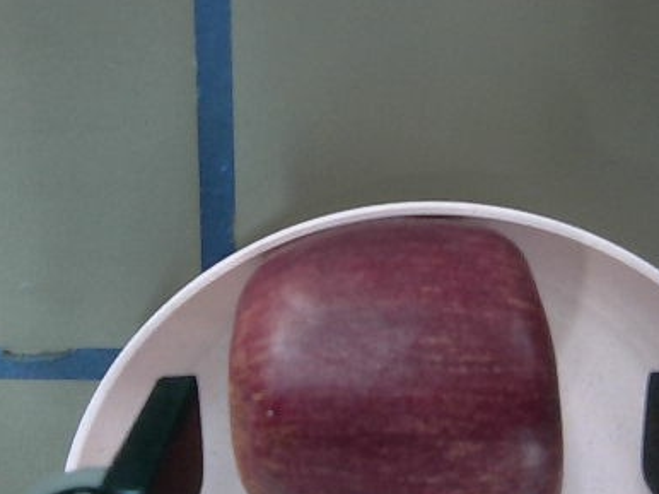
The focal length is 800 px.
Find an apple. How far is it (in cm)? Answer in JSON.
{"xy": [393, 383], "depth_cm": 14.6}
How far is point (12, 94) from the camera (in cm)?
21.8
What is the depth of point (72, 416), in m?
0.234
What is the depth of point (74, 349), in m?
0.231
